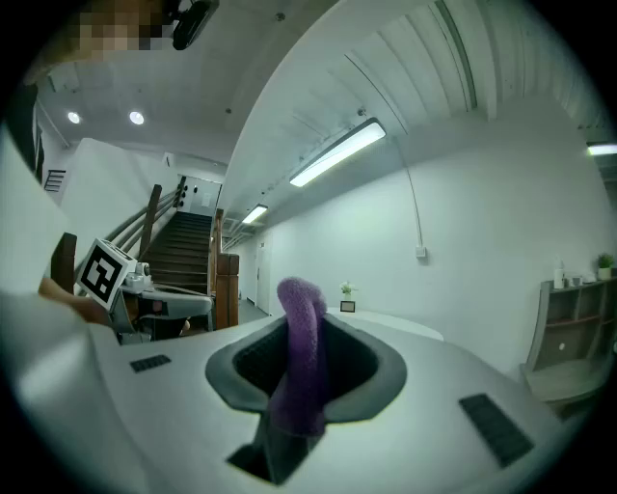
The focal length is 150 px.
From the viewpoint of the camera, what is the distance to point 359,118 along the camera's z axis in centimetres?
109.5

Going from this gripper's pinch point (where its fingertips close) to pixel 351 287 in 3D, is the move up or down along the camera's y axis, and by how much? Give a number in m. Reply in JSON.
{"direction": "down", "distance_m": 0.386}

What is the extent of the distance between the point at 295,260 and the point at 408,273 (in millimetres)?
1836

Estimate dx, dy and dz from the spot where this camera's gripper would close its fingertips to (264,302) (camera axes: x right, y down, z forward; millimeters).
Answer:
(-1132, 1445, 3414)

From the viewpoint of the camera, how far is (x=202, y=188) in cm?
423.3

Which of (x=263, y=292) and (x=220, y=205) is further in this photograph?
(x=263, y=292)

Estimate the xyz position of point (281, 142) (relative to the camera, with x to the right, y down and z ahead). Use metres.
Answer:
(-0.309, -1.180, 1.463)

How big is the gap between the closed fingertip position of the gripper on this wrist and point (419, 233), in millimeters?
1403

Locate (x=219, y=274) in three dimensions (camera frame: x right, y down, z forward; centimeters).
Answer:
(-66.3, 22.3, 96.9)

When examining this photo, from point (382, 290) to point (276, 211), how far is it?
2994 mm

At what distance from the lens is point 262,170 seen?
197.6cm

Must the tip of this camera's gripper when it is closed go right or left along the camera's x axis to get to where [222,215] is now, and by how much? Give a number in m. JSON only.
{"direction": "left", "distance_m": 1.891}

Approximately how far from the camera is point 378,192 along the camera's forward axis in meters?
1.457

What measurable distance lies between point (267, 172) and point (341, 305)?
6.824ft

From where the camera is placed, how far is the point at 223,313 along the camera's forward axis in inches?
38.36

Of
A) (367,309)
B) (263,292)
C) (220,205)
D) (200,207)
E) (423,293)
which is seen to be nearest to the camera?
(423,293)

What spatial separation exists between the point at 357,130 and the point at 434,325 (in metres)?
1.692

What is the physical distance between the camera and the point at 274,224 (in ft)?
11.526

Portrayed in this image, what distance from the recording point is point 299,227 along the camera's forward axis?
2.619 meters

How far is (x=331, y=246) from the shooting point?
1.944 meters

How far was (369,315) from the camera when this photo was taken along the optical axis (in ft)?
4.194

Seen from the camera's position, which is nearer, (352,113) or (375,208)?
(352,113)

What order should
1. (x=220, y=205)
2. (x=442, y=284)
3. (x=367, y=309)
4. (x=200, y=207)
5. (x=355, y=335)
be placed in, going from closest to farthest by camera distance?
(x=355, y=335)
(x=442, y=284)
(x=367, y=309)
(x=220, y=205)
(x=200, y=207)

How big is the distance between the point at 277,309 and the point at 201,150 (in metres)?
4.793

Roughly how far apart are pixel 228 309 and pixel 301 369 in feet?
3.876

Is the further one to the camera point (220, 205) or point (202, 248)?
point (202, 248)

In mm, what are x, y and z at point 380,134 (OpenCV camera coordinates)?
(564, -867, 918)
